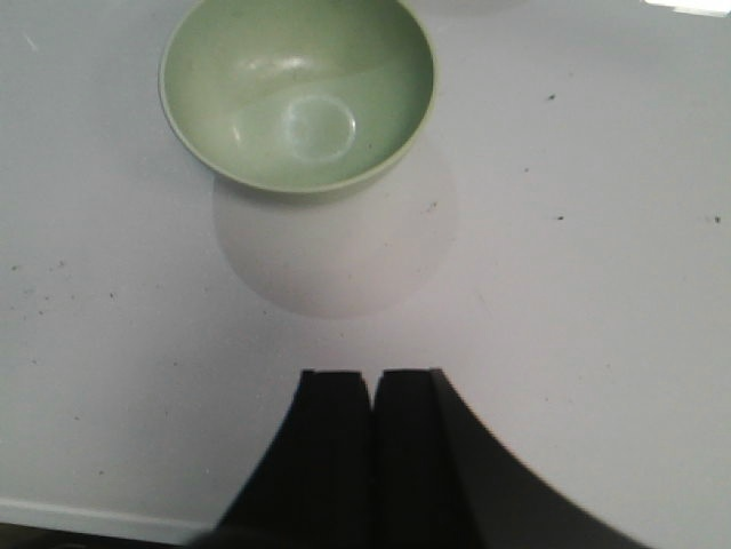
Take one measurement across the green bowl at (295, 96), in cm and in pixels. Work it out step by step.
Real span: about 13.2 cm
Edges: (161, 96), (432, 96)
Span in the image = 432 - 161 = 271 px
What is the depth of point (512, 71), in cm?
34.9
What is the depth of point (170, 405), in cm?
27.5
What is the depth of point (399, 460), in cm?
8.8
